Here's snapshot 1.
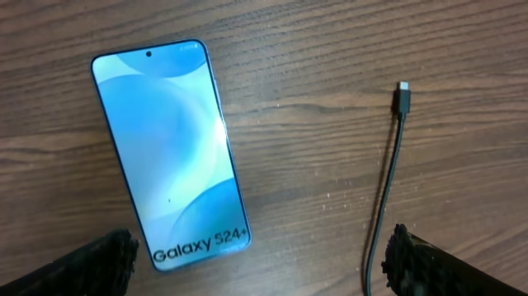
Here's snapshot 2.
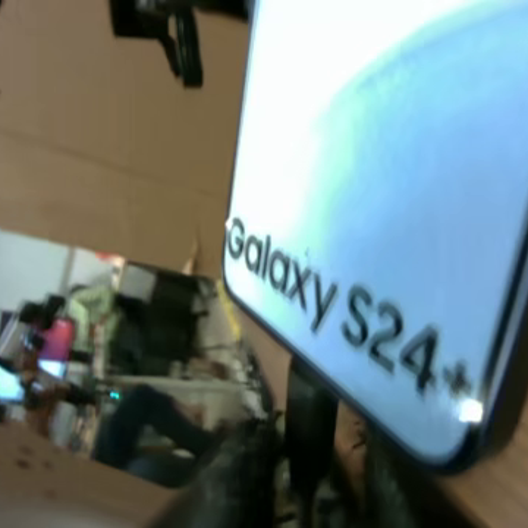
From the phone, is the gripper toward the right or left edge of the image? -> Left
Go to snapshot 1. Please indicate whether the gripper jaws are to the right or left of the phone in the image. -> Right
